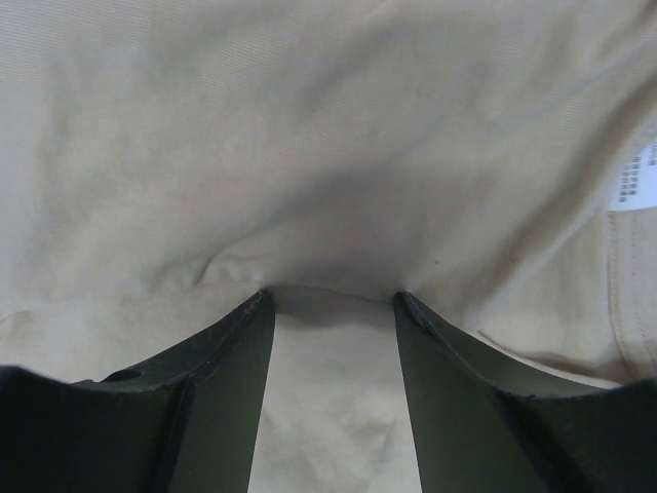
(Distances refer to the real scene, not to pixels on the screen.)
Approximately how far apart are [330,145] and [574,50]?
0.254 feet

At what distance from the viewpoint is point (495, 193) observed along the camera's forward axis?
0.452ft

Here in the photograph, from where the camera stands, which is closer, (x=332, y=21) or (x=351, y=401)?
(x=332, y=21)

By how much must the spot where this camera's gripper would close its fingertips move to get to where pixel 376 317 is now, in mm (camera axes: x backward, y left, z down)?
(-11, -17, 8)

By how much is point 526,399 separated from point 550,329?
0.13m

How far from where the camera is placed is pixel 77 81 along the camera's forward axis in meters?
0.12

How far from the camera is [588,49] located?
0.386 feet

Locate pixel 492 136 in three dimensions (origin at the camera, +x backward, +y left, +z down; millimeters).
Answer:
(-129, -50, -37)

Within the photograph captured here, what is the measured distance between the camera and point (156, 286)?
0.493ft

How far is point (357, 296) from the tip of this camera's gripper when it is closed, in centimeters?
1.1

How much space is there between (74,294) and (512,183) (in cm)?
16.2

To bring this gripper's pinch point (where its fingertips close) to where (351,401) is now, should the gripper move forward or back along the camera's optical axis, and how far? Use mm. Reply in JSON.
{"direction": "forward", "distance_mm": 31}

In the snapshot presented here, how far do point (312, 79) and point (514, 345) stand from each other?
0.13 meters

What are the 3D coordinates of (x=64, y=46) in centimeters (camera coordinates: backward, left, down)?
(-11.6, 8.0, -6.0)

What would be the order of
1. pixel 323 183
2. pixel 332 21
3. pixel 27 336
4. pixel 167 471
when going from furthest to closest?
pixel 27 336 → pixel 323 183 → pixel 332 21 → pixel 167 471

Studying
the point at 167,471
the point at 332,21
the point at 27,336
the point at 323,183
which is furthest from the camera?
the point at 27,336

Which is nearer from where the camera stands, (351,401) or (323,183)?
(323,183)

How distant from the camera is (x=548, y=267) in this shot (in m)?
0.15

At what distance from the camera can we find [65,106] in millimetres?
124

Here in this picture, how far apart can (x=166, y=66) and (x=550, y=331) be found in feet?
0.56

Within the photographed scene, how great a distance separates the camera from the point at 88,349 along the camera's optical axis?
16.0 centimetres

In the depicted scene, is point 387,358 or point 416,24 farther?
point 387,358

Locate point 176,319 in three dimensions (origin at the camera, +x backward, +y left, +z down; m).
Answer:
(-0.156, 0.062, 0.026)

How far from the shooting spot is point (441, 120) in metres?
0.13

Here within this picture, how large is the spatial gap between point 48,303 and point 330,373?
0.370 ft

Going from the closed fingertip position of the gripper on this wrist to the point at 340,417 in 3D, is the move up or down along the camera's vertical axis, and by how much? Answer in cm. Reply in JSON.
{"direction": "down", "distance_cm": 5.8}

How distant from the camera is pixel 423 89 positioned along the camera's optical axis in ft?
0.40
